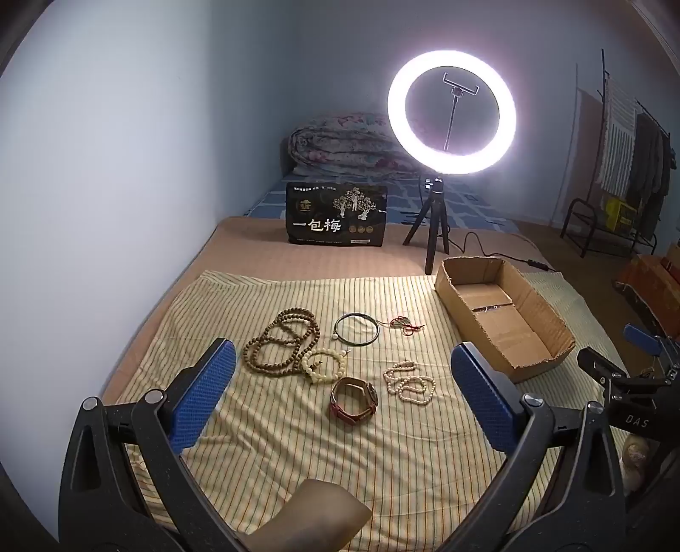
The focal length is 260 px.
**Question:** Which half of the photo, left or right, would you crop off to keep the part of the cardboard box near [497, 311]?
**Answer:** left

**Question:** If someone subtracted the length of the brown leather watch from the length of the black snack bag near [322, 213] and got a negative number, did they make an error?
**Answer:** yes

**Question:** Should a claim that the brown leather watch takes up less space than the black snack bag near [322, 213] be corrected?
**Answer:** no

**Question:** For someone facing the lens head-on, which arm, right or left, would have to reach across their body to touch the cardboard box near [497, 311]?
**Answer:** right

